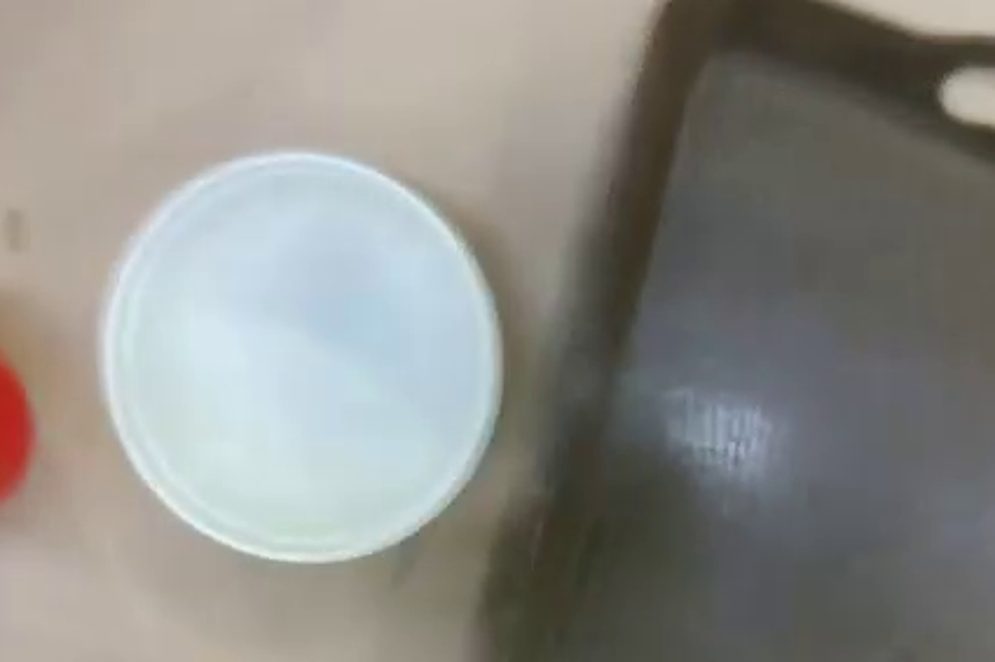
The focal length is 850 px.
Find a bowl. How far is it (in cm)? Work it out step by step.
Location: (303, 354)
Opposite edges: (300, 153), (300, 562)
Apparent size = 562 - 153 = 409 px
Physical size ≈ 12.8 cm
Distance = focal length · physical size / apparent size = 850 · 12.8 / 409 = 26.6 cm
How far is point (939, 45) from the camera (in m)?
0.23
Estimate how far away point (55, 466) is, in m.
0.28
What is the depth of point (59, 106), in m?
0.26
